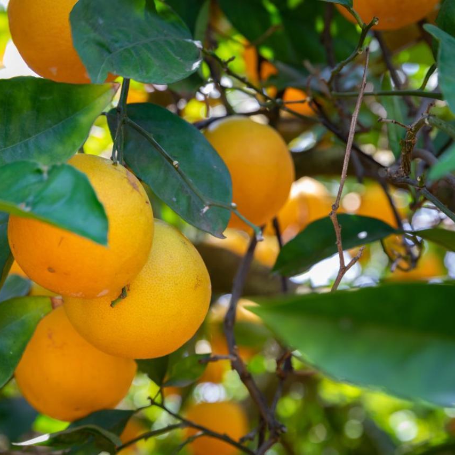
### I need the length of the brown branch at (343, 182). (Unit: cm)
About 12.8cm.

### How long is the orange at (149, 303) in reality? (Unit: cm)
About 7.1cm.

